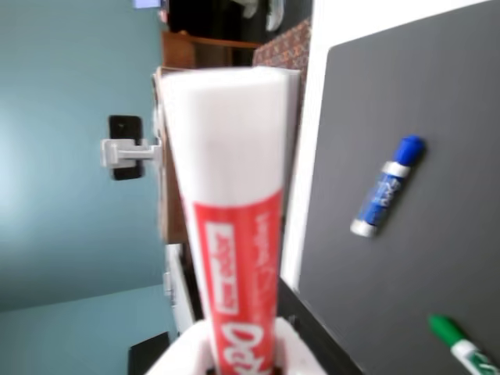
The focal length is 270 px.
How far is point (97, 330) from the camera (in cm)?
258.5
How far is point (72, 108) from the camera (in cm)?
235.9
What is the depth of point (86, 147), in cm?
249.1
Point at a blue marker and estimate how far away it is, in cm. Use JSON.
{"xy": [365, 224], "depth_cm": 31.8}
